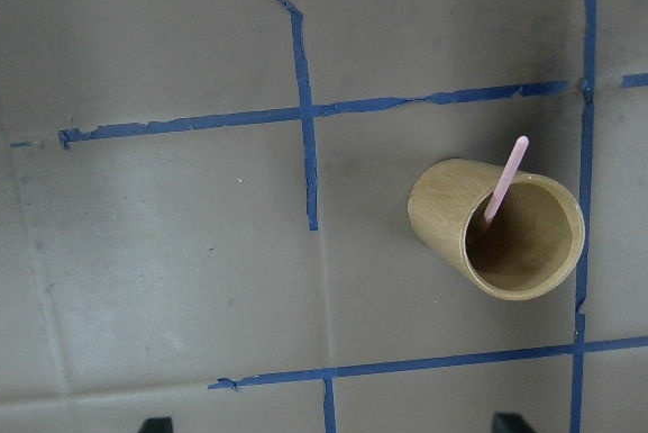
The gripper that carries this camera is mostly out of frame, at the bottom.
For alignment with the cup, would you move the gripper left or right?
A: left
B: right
B
